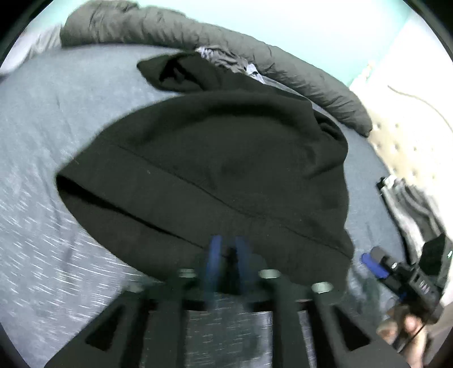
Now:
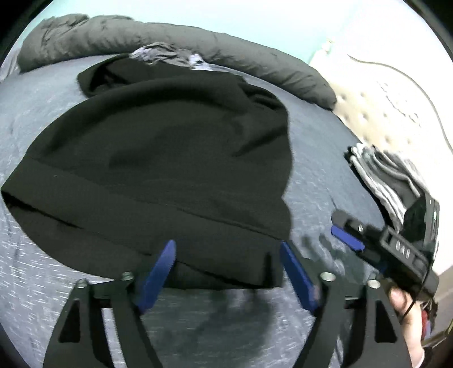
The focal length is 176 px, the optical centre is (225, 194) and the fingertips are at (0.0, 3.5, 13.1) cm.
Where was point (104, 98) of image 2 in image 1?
[199, 99]
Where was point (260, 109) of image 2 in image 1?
[327, 138]
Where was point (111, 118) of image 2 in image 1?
[209, 121]
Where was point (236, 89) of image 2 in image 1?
[310, 116]
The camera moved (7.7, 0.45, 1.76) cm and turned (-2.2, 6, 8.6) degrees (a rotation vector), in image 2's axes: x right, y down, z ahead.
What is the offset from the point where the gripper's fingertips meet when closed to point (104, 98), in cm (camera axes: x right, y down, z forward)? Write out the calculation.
In image 1: (199, 99)
Lens distortion: too large to triangulate
Depth by eye: about 13.0 cm
Right of the camera: about -12.8 cm
Down from the camera: about -10.0 cm
Offset = (right, down, depth) - fingertips = (-12.8, -10.0, 13.0) - (0.0, 3.5, 13.1) = (-12.8, -13.5, -0.1) cm
Would the fingertips close on that exact spot? no
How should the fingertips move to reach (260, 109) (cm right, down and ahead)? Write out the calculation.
In image 1: (327, 138)
Lens distortion: too large to triangulate
Depth by eye: about 25.7 cm
Right of the camera: about 5.6 cm
Down from the camera: about -13.8 cm
Offset = (right, down, depth) - fingertips = (5.6, -13.8, 25.7) - (0.0, 3.5, 13.1) = (5.6, -17.3, 12.6) cm
Would the fingertips close on that exact spot? no
